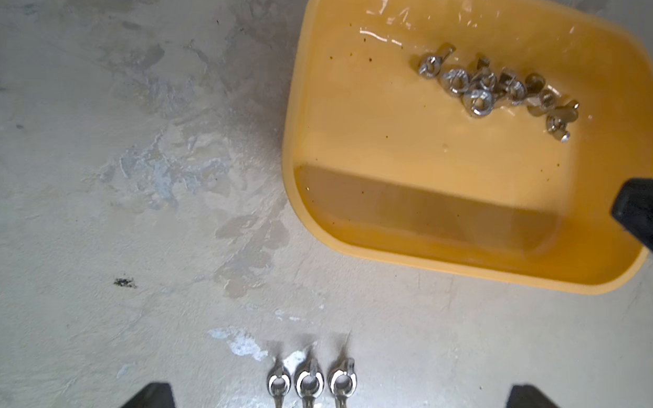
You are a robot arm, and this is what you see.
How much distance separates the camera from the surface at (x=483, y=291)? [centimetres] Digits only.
27
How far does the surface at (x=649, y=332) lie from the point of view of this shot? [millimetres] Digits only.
290
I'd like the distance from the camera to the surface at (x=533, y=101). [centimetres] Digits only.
27
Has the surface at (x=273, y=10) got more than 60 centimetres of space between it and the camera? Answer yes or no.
No
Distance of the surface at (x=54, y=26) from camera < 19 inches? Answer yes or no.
Yes
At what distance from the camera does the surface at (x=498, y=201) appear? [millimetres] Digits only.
267
